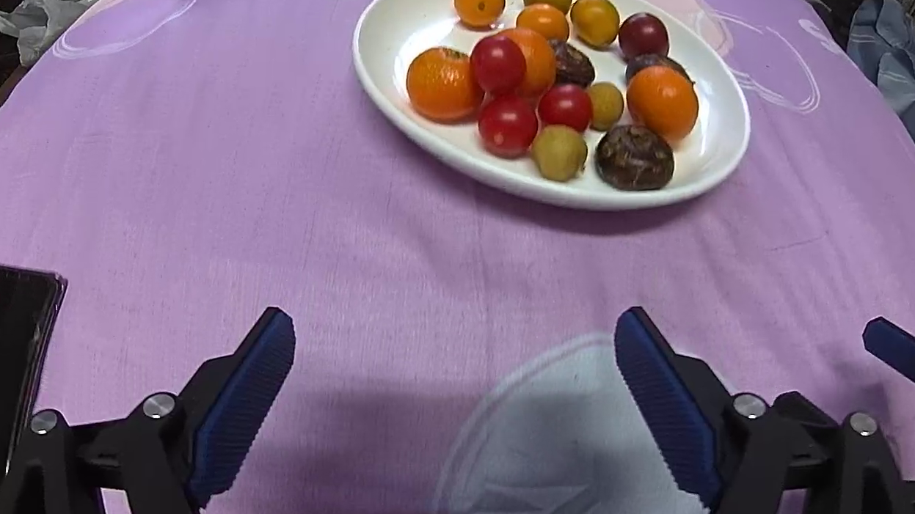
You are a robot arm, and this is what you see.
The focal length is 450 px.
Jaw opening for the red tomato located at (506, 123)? It measures about 3.0cm.
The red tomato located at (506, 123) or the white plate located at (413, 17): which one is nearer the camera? Pretty sure it's the red tomato.
